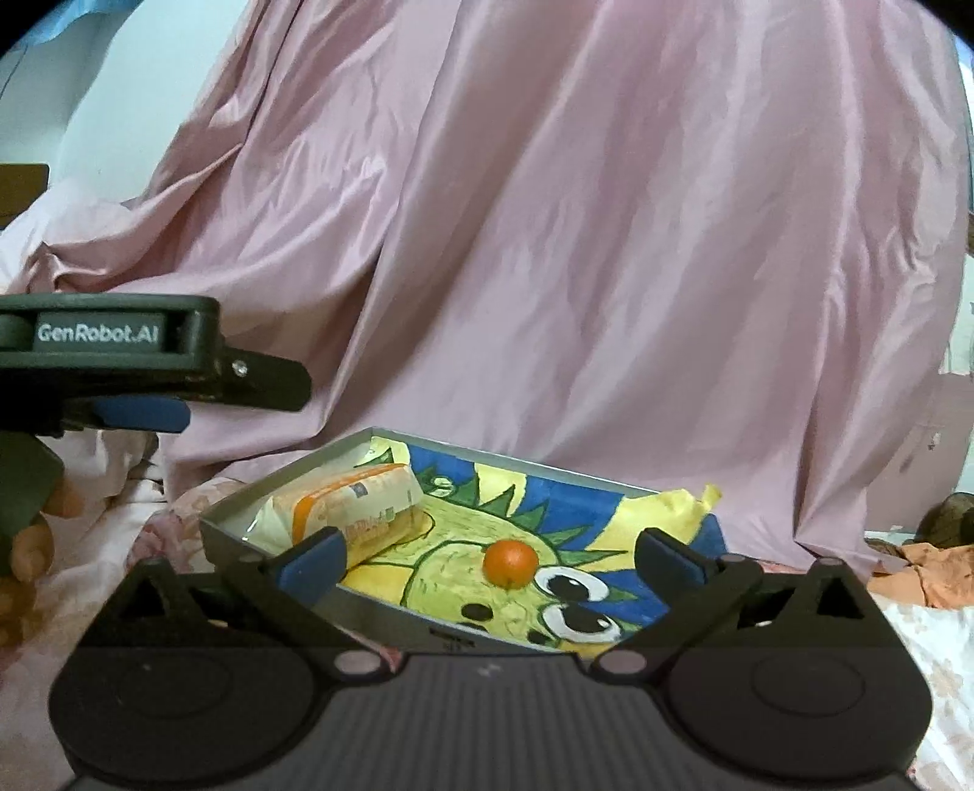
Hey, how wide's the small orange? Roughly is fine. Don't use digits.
Four centimetres
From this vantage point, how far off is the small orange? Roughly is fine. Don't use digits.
Twenty-eight centimetres
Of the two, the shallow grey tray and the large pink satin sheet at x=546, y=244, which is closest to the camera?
The shallow grey tray
